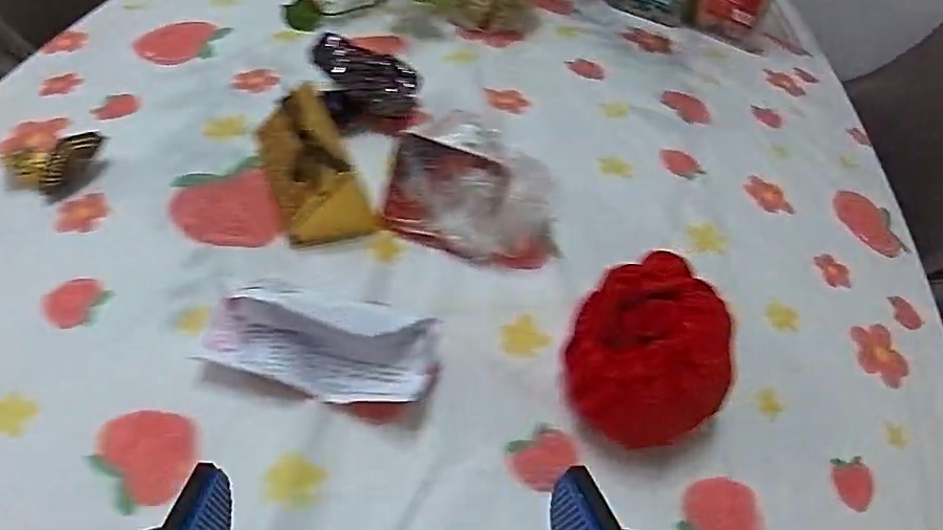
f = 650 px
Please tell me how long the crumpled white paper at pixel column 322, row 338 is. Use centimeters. 10.6cm end to end.
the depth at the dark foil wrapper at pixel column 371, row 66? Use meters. The camera is 0.416m from the dark foil wrapper at pixel column 371, row 66.
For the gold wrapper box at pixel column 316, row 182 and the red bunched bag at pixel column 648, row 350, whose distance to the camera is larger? It would be the gold wrapper box.
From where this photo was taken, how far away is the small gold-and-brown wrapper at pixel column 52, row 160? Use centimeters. 34.6cm, roughly.
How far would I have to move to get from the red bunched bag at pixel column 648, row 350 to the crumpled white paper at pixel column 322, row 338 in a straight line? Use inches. That's roughly 5.5in.
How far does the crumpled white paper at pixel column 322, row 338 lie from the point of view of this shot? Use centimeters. Estimated at 28.0cm.
